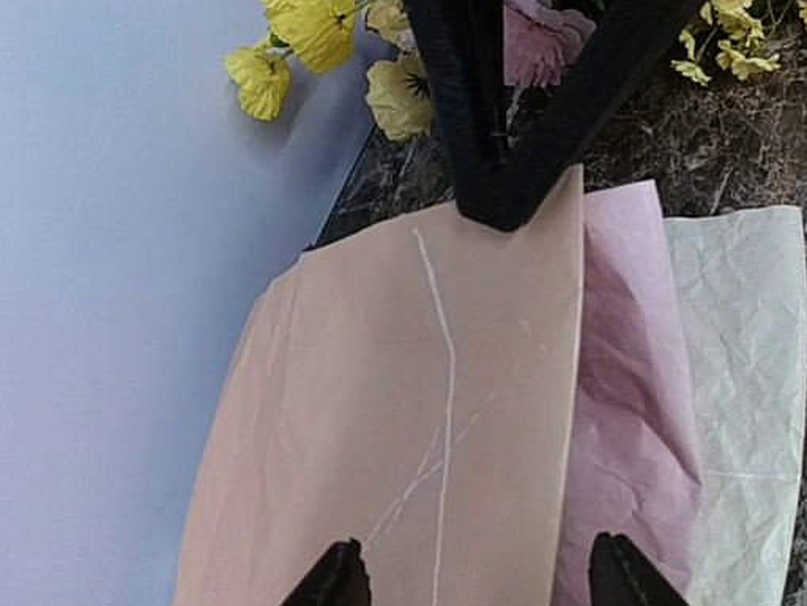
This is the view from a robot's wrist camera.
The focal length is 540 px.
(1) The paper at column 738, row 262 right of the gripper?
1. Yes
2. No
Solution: 1
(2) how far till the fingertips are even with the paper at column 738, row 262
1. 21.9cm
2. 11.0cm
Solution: 2
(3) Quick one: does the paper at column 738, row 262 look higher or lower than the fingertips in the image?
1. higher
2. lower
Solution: 1
